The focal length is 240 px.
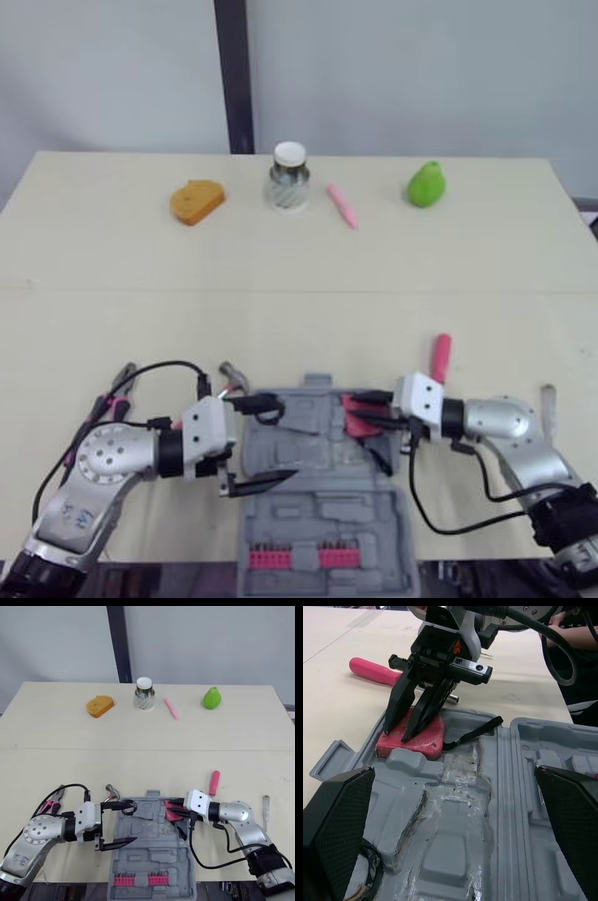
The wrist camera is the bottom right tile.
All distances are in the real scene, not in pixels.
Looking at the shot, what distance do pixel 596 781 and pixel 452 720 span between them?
7.16 inches

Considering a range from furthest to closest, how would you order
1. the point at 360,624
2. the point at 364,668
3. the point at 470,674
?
the point at 360,624 → the point at 364,668 → the point at 470,674

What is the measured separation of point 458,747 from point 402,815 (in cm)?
8.7

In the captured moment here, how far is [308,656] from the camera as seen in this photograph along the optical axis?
1.337ft

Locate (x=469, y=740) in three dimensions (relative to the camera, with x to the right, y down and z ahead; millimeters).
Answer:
(17, -12, 231)

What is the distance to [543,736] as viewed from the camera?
23.8cm

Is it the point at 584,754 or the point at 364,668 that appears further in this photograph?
the point at 364,668

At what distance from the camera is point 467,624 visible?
0.21 meters

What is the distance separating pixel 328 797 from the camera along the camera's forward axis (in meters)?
0.07

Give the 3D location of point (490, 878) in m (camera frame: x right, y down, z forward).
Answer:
(0.022, 0.072, 0.139)

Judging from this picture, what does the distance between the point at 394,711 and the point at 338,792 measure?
158mm

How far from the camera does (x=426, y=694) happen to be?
0.22 meters

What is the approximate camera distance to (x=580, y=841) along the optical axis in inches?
2.92

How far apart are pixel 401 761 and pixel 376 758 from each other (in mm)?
24

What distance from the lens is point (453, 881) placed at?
0.455 ft

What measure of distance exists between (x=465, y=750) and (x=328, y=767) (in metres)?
0.12

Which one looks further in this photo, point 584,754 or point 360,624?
point 360,624

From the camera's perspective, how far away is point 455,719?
0.813 feet

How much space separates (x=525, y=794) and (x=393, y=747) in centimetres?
11.7

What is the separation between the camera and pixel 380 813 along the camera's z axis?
6.57 inches

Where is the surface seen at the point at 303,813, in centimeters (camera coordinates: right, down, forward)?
(-3.9, 1.6, 6.1)

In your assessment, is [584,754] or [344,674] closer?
[584,754]

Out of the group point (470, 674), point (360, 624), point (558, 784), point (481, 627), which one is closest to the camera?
point (558, 784)
